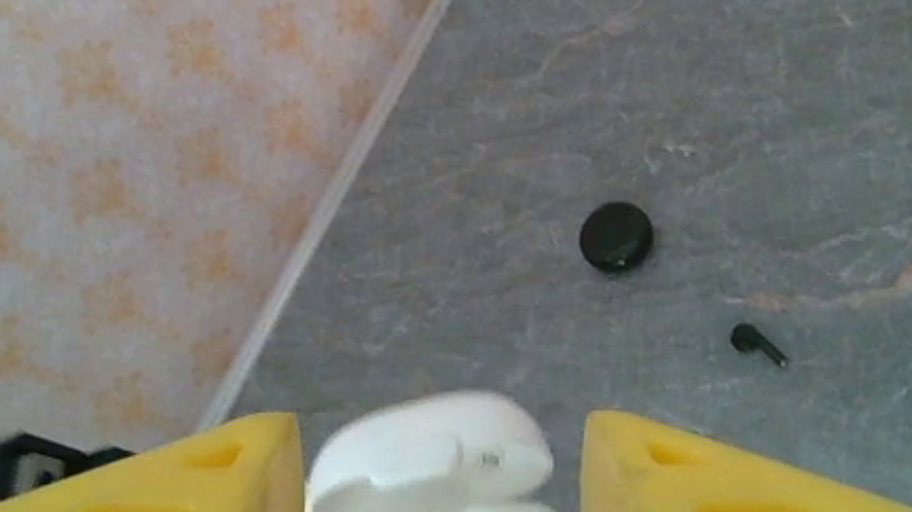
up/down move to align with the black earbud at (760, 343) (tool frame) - 234 mm down
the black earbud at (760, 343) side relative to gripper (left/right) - right
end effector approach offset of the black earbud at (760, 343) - 298 mm
